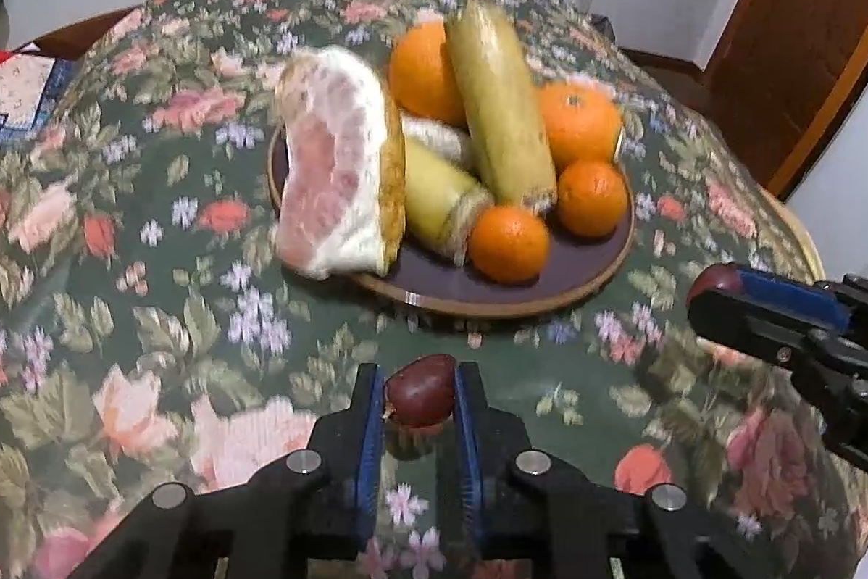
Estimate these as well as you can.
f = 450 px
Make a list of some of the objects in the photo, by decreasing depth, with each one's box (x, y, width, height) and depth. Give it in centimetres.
- orange fruit: [388, 20, 78, 108]; 22.8 cm
- sugarcane piece: [401, 112, 74, 60]; 22.2 cm
- orange fruit: [538, 81, 84, 91]; 20.9 cm
- purple plate: [267, 128, 367, 191]; 19.5 cm
- orange fruit: [556, 160, 74, 78]; 19.4 cm
- sugarcane piece: [446, 0, 110, 214]; 19.2 cm
- sugarcane piece: [404, 138, 90, 129]; 18.1 cm
- orange fruit: [467, 206, 83, 78]; 17.3 cm

